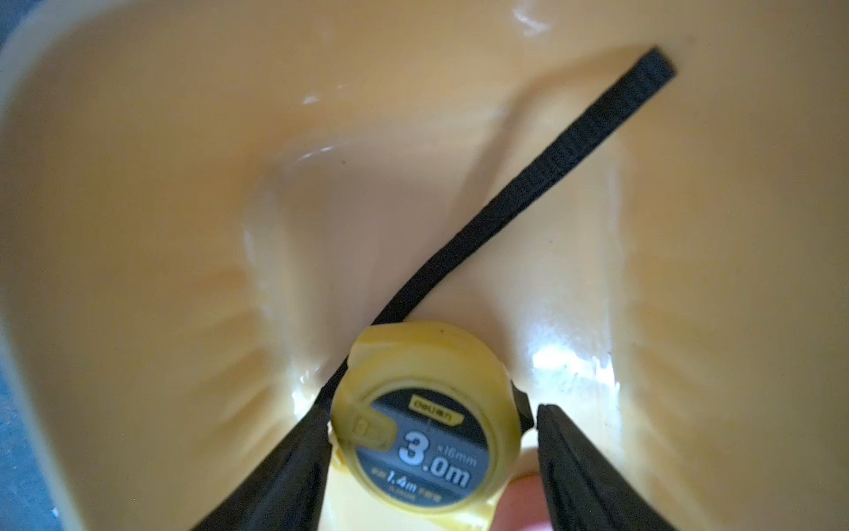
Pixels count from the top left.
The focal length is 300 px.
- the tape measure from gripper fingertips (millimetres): 8
